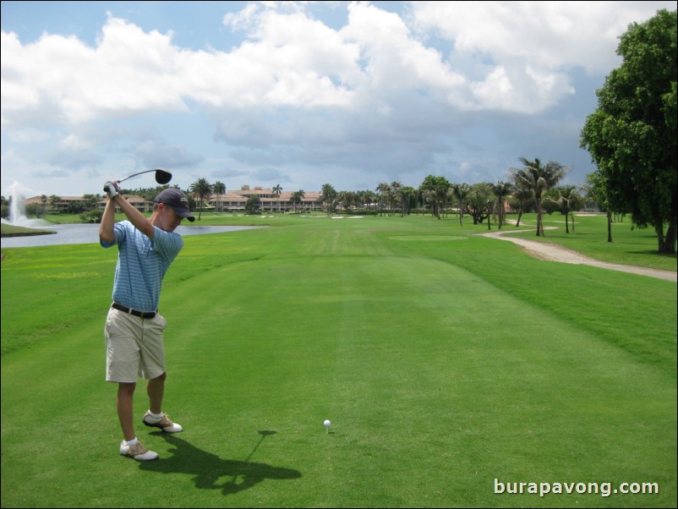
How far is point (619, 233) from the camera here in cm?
901

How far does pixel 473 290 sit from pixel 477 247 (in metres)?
22.5

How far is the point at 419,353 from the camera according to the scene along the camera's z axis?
816 centimetres

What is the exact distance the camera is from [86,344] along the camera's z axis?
949 cm

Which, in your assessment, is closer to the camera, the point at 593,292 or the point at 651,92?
the point at 651,92

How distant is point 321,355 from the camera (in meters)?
8.17

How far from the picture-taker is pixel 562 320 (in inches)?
375

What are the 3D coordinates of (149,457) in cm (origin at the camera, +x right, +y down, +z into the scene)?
(-170, 181, 490)

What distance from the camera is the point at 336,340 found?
9172 mm

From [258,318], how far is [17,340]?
4520mm

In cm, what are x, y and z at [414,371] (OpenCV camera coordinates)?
(99, 153, 717)

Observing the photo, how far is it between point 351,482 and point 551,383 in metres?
2.93

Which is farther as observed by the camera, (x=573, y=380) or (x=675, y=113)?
(x=573, y=380)

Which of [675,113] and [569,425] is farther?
[569,425]

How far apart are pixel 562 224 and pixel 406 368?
7451cm

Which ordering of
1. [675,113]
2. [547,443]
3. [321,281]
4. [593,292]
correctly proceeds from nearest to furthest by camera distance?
[675,113]
[547,443]
[593,292]
[321,281]

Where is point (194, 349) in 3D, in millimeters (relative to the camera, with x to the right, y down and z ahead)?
(-2282, 1505, 8664)

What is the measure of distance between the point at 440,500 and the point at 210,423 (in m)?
2.66

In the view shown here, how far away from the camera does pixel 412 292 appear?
47.6 feet

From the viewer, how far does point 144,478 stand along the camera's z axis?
14.8ft

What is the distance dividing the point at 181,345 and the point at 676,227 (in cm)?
721

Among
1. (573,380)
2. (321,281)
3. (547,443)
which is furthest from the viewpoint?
(321,281)

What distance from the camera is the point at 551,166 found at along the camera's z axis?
61.7 metres
